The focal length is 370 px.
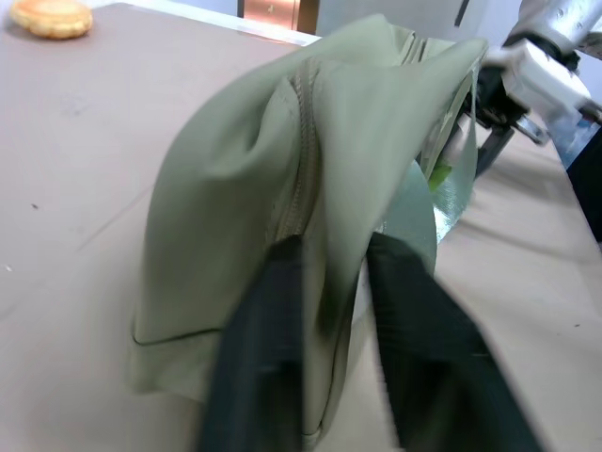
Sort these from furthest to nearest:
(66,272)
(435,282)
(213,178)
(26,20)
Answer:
1. (26,20)
2. (66,272)
3. (213,178)
4. (435,282)

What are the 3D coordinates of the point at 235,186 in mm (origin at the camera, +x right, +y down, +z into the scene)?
(-18, -11, 100)

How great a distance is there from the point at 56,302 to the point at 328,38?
7.90 inches

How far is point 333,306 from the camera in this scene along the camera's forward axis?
0.089 meters

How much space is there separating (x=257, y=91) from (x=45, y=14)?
0.532m

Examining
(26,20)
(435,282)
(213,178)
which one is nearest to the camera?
(435,282)

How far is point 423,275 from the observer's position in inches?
2.88

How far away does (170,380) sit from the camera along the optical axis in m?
0.120

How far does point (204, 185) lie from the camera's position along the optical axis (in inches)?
3.85

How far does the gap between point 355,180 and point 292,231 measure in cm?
2.6

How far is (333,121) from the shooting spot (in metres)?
0.098

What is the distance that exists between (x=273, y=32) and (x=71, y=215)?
563mm

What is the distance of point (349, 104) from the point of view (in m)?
0.100

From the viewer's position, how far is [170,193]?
9.9 centimetres

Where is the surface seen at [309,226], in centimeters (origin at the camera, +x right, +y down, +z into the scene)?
(0.2, 0.0, 10.5)

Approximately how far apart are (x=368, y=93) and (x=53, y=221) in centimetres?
24.4

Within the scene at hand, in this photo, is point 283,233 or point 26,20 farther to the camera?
point 26,20

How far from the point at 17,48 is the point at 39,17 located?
5.0cm

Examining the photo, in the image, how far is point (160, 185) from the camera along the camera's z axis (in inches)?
3.97

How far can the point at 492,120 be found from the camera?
0.300 meters

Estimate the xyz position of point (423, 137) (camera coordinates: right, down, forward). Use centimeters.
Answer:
(3.3, -2.5, 10.3)

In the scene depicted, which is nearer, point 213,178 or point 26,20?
point 213,178

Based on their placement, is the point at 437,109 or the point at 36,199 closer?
the point at 437,109
